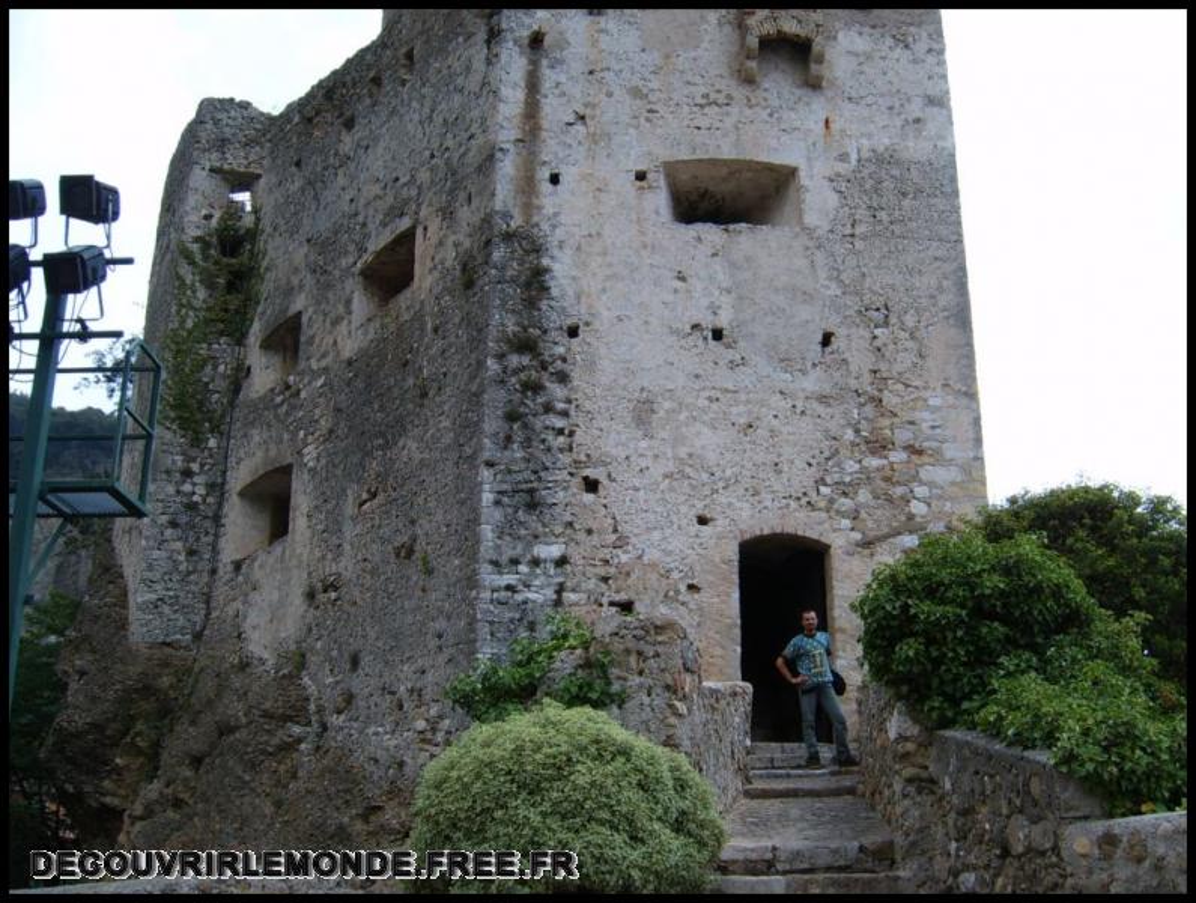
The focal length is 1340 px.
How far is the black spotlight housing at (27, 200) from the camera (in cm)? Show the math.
Edges: (27, 179), (27, 219)
Real size ~ 24.2 cm
Size in the image = 219 - 179 = 40 px
Depth = focal length * real size / size in the image = 1340 * 24.2 / 40 = 810.7 cm
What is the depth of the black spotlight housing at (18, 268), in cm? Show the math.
Edges: (14, 243), (14, 291)
Real size ~ 28.3 cm
Size in the image = 291 - 243 = 48 px
Depth = focal length * real size / size in the image = 1340 * 28.3 / 48 = 790.0 cm
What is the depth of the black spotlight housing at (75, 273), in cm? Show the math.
Edges: (40, 263), (109, 263)
Real size ~ 41.5 cm
Size in the image = 109 - 40 = 69 px
Depth = focal length * real size / size in the image = 1340 * 41.5 / 69 = 805.9 cm
